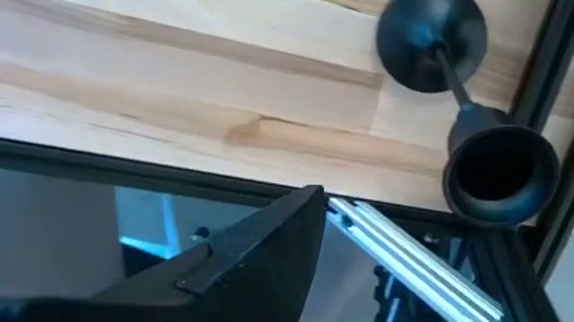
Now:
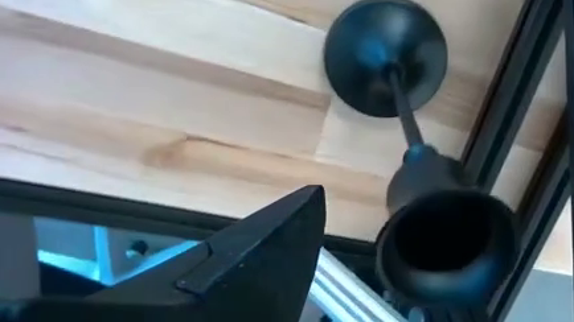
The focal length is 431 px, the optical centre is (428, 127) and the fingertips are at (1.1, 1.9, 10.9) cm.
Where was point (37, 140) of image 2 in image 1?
[144, 125]
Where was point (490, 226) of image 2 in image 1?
[533, 157]
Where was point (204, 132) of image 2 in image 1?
[276, 113]
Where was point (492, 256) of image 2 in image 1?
[536, 184]
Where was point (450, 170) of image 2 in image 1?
[497, 118]
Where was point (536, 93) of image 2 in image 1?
[570, 64]
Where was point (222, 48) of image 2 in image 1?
[289, 37]
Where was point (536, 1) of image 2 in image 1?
out of view
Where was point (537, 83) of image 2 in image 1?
[571, 56]
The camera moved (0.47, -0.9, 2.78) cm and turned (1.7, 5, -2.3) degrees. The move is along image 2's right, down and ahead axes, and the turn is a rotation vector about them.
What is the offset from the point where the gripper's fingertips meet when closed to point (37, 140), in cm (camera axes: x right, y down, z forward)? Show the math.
In image 1: (144, 125)
Lens distortion: small
With the camera's turn undone = (144, 125) rotated by (-1.7, -5, 2.3) degrees = (87, 125)
Parallax in x = 87 - 37 = 50 px
Pixels from centre = 87 - 428 = -341 px
Depth = (focal length * move right - pixels from centre * move ahead) / parallax = (431 * 0.47 - (-341) * 2.78) / 50 = (202.57 - (-947.98)) / 50 = 1150.55 / 50 = 23.0 cm
Right of the camera ≈ -21.2 cm
Down from the camera ≈ 0.7 cm
Offset = (right, down, depth) - fingertips = (-21.2, 0.7, 23.0) - (1.1, 1.9, 10.9) = (-22.3, -1.2, 12.1) cm
If I closed now, would that point be between the fingertips? no
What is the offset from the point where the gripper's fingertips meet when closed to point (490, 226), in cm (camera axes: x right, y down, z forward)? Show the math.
In image 1: (533, 157)
Lens distortion: small
With the camera's turn undone = (533, 157) rotated by (-1.7, -5, 2.3) degrees = (493, 173)
Parallax in y = 173 - 226 = -53 px
Pixels from centre = 173 - 127 = 46 px
Depth = (focal length * move down - pixels from centre * move ahead) / parallax = (431 * (-0.9) - 46 * 2.78) / (-53) = (-387.9 - 127.88) / (-53) = -515.78 / (-53) = 9.7 cm
Right of the camera = (x - centre x) * depth / focal length = (490 - 428) * 9.7 / 431 = 1.4 cm
Down from the camera = (y - centre y) * depth / focal length = (226 - 127) * 9.7 / 431 = 2.2 cm
Offset = (right, down, depth) - fingertips = (1.4, 2.2, 9.7) - (1.1, 1.9, 10.9) = (0.3, 0.3, -1.2) cm
If I closed now, would that point be between the fingertips? yes
